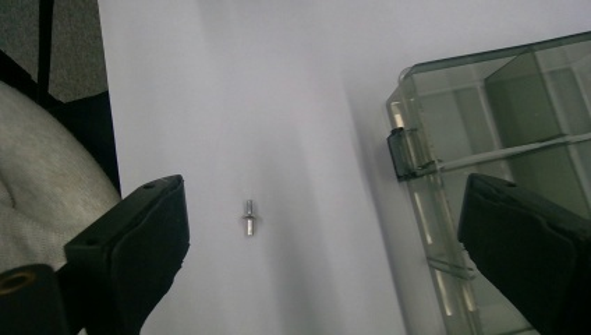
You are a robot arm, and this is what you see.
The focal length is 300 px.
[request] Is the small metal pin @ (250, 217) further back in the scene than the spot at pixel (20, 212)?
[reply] nope
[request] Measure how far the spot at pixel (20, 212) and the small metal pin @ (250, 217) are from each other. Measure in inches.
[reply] 6.1 in
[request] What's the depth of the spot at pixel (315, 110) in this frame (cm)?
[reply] 18.3 cm
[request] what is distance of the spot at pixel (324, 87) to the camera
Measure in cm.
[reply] 18.5 cm
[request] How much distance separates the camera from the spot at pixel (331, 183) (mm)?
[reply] 176 mm
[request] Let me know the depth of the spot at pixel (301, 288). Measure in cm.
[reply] 16.7 cm
